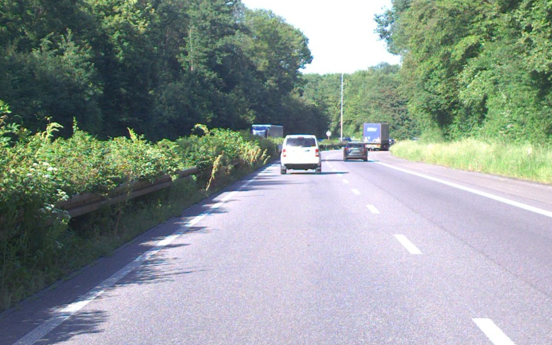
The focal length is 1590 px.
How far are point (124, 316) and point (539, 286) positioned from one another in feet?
15.7

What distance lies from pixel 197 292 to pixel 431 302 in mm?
2375

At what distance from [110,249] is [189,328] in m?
7.95

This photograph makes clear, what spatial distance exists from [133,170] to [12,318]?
1213 centimetres

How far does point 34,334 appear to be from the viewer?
39.8 feet

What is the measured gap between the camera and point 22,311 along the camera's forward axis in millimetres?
13709

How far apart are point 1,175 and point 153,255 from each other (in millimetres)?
5908

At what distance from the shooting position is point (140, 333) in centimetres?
1212

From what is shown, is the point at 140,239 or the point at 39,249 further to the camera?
the point at 140,239

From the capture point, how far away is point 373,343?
38.1 feet

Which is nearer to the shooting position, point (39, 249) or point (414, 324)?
point (414, 324)

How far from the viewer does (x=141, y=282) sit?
53.8ft

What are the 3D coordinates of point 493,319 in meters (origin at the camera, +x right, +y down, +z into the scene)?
(1.80, 1.21, 13.08)

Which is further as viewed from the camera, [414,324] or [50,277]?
[50,277]

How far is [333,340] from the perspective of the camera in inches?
465

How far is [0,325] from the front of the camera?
12.6 metres

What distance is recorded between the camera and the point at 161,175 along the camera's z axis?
2993 centimetres

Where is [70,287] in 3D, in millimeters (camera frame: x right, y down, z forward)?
(-2049, 1144, 15904)

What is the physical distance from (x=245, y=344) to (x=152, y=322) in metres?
1.55

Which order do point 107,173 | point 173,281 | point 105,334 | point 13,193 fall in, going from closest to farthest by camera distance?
point 105,334, point 13,193, point 173,281, point 107,173

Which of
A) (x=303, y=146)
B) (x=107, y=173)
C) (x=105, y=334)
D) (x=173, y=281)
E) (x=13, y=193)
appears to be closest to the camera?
(x=105, y=334)

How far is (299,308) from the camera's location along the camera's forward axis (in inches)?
551

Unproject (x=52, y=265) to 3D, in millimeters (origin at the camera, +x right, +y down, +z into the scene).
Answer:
(-2368, 981, 16921)
